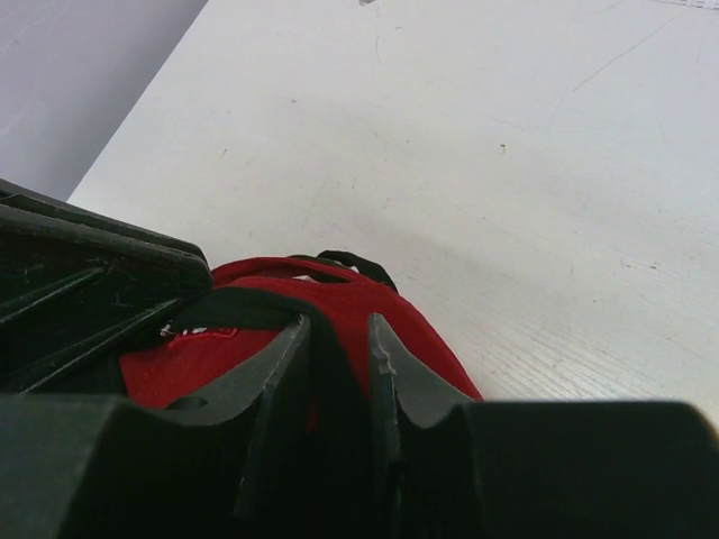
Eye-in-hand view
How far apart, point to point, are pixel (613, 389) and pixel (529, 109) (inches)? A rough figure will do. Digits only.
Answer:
9
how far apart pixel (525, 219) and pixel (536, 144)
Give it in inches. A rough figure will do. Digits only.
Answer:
3
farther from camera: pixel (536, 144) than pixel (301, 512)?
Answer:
Yes
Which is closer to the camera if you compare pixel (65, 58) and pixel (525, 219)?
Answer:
pixel (525, 219)
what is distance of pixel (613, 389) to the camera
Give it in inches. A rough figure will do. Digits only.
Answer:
12
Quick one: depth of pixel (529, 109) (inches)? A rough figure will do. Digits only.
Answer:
15
